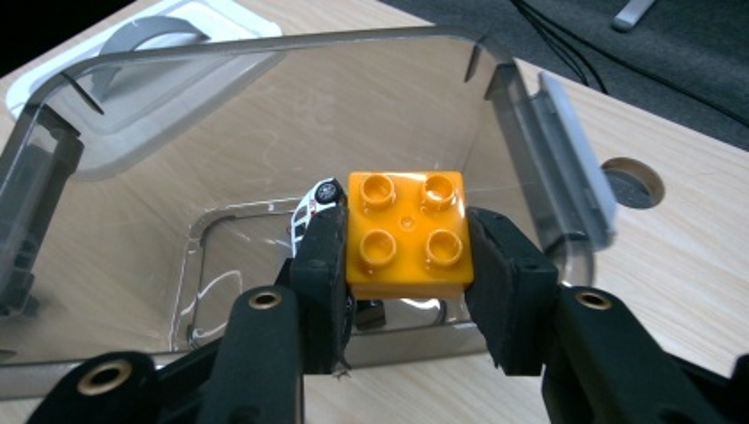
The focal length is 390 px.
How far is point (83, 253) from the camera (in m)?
0.284
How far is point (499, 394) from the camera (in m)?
0.230
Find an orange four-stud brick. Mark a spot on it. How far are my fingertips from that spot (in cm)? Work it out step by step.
Where the fingertips would meet: pixel (404, 234), depth ≈ 11.2 cm
Orange four-stud brick: pixel (407, 232), depth ≈ 9.7 cm
Forward = object depth − fingertip depth = 9.7 − 11.2 = -1.5 cm
Right of the fingertips ≈ 0.0 cm
Down from the fingertips ≈ -0.1 cm
Total distance = √(forward² + right² + down²) = √((-1.5)² + 0.0² + (-0.1)²) = 1.5 cm
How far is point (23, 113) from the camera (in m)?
0.181
